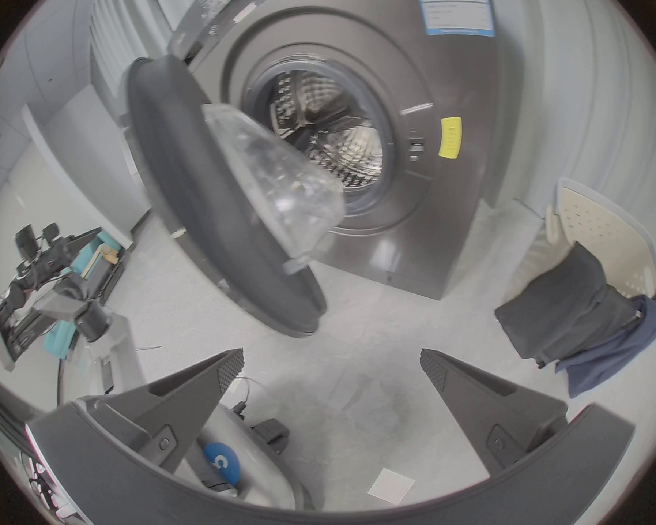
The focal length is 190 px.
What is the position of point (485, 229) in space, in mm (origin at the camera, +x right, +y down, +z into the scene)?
(612, -125, 607)

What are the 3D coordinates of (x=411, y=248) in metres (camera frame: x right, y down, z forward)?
(0.175, -0.028, 0.381)

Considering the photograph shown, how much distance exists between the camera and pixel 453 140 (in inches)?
7.02

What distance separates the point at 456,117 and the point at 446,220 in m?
0.164

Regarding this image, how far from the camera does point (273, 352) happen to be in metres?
0.603

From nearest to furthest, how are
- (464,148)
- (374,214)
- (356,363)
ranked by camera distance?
(464,148) → (374,214) → (356,363)

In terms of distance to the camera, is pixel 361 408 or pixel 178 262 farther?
pixel 178 262

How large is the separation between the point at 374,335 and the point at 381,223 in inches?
13.52

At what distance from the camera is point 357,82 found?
17.3 centimetres

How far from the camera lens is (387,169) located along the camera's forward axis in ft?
0.859

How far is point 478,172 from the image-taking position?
19.1 cm

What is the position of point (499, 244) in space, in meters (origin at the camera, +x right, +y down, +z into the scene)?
(0.629, -0.062, 0.551)

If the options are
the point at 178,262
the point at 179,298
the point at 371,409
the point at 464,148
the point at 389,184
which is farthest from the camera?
the point at 178,262

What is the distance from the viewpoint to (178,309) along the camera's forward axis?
0.882 m

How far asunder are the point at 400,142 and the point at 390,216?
14.1 centimetres

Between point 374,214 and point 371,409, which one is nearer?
point 374,214

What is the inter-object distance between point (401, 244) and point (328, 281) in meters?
0.370

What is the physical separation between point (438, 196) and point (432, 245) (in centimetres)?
11.4

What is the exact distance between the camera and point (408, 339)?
0.500 meters

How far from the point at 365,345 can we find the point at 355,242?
0.303 metres

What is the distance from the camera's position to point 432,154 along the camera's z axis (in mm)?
210

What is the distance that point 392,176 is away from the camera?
0.268 metres

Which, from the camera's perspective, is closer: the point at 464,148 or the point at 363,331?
the point at 464,148
